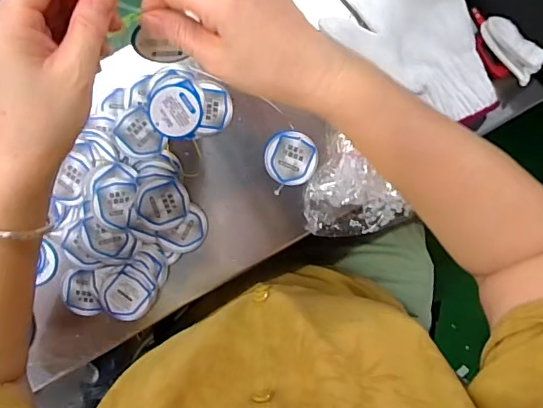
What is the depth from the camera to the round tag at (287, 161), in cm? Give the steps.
Opposite edges: (291, 130), (291, 186)
Actual span across the view ~ 5.3 cm
Apparent span = 186 - 130 = 56 px
Focal length ~ 490 px
Depth = focal length * actual span / apparent span = 490 * 5.3 / 56 = 46.4 cm
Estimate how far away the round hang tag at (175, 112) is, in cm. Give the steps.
Opposite edges: (175, 78), (175, 138)
Actual span across the view ~ 5.5 cm
Apparent span = 138 - 78 = 60 px
Depth = focal length * actual span / apparent span = 490 * 5.5 / 60 = 44.9 cm
